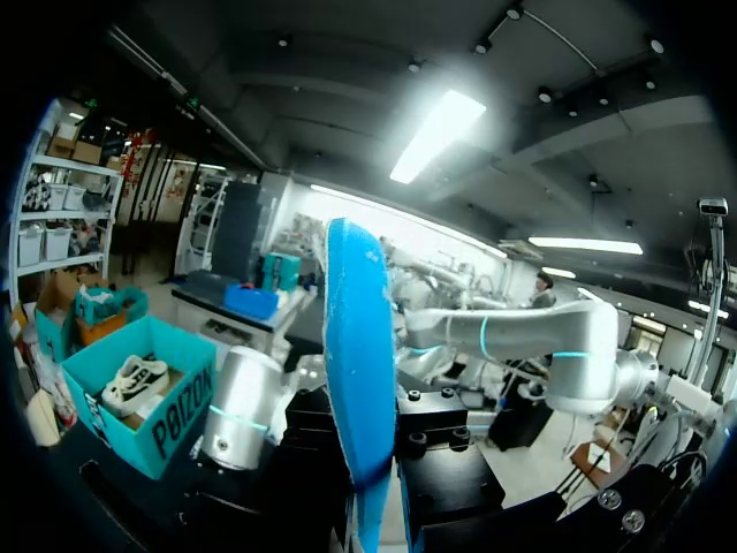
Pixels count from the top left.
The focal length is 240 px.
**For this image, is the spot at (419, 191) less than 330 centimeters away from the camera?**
no

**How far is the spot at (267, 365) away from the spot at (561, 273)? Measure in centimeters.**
589

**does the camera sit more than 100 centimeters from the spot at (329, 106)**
yes

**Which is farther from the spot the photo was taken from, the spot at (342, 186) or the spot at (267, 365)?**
spot at (342, 186)

